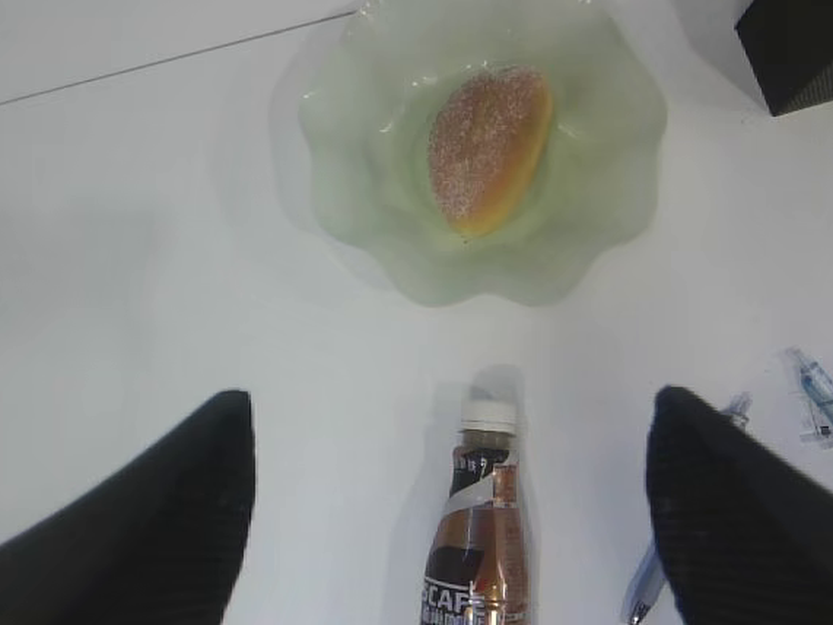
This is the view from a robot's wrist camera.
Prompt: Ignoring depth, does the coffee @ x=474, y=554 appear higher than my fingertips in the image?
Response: no

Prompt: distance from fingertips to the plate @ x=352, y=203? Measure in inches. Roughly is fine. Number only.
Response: 13

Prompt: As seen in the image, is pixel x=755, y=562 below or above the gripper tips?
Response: below

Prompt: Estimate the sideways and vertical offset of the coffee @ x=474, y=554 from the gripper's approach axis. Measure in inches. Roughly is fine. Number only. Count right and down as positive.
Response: 1, 8

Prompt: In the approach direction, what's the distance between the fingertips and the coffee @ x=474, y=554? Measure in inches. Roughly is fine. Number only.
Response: 8

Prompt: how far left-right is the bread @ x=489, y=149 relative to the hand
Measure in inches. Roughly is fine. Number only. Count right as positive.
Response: 1

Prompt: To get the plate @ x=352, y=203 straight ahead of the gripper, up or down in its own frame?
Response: down

